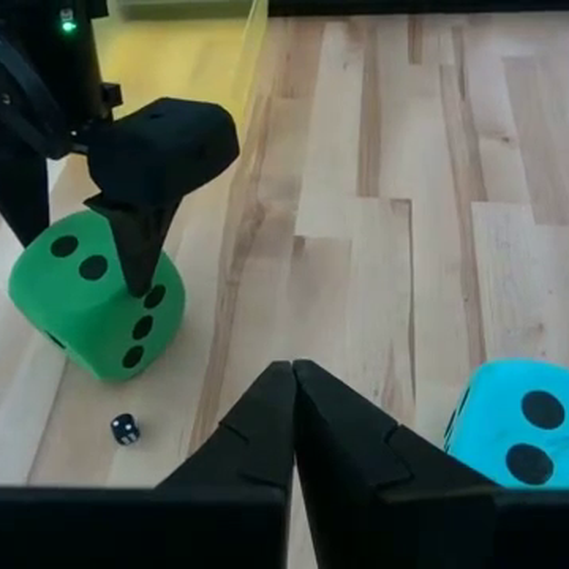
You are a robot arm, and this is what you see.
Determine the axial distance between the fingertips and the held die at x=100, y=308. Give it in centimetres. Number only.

16.3

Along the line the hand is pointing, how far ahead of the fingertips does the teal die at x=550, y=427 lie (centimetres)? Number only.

8.4

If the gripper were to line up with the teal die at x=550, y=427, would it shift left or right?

right

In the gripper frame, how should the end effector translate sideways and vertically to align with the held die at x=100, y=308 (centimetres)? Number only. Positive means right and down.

[-9.0, 5.0]

